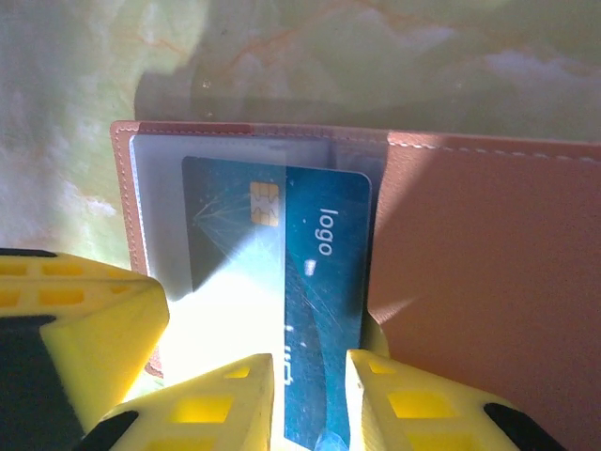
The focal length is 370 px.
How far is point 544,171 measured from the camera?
66 mm

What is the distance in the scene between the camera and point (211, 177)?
0.101m

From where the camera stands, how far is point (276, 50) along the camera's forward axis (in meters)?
0.096

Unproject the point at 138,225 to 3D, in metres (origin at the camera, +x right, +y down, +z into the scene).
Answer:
(-0.064, 0.000, 0.141)

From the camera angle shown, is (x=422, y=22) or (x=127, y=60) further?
(x=127, y=60)

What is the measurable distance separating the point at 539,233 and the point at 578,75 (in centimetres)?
3.1

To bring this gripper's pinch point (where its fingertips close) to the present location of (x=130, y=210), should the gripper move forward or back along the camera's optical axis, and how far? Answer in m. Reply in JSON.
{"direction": "forward", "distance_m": 0.049}

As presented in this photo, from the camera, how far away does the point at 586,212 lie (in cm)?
6.3

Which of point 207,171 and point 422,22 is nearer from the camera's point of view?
point 422,22

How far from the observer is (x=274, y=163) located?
0.292 feet

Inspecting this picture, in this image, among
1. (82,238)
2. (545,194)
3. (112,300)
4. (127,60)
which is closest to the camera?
(545,194)

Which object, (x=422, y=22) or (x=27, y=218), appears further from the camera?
(x=27, y=218)

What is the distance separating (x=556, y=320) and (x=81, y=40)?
0.166m

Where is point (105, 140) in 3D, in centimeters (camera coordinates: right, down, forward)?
(-7.6, -3.3, 14.0)

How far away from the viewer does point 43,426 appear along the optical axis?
3.23 inches

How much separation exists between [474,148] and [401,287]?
33 millimetres

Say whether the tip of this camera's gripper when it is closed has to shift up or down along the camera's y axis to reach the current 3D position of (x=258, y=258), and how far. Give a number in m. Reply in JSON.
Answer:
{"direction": "up", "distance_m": 0.028}

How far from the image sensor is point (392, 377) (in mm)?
75

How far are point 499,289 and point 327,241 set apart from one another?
0.124 feet

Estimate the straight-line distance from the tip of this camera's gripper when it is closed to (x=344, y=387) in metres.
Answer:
0.013

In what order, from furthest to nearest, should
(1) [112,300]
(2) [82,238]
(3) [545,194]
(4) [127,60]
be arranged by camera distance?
(2) [82,238] → (4) [127,60] → (1) [112,300] → (3) [545,194]

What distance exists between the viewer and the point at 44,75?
147 mm

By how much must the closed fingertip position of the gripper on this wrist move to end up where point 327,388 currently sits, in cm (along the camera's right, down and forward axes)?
(0.5, 0.8, 0.8)

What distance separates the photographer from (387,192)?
0.079 metres

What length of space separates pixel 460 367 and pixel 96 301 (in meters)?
0.090

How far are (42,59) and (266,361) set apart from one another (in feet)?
0.490

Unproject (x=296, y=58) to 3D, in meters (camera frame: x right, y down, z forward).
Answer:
(-0.002, -0.043, 0.094)
